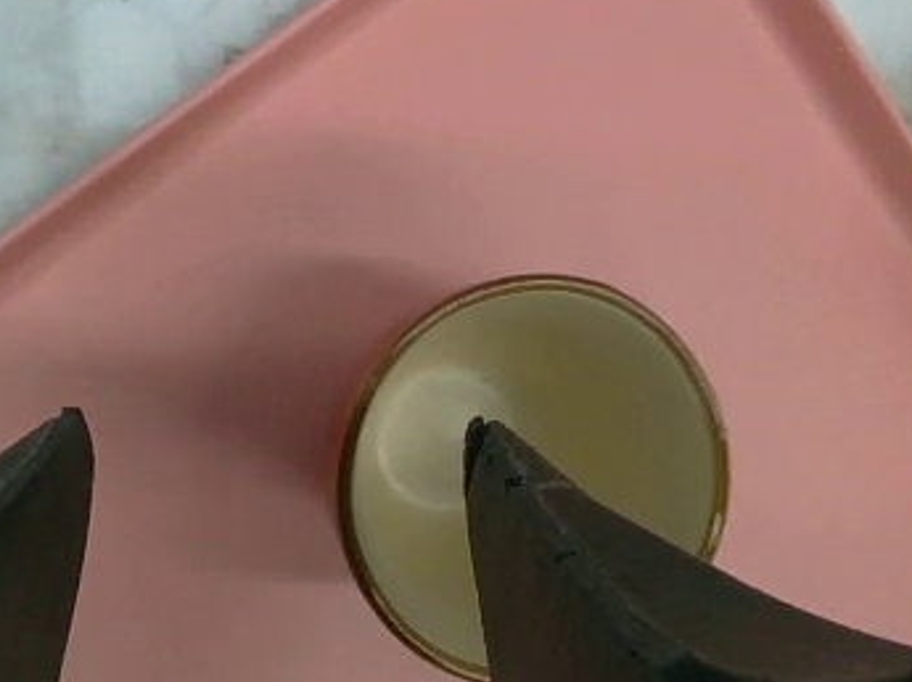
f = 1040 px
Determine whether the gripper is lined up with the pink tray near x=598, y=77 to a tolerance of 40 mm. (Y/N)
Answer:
N.
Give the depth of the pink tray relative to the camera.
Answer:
Roughly 219 mm.
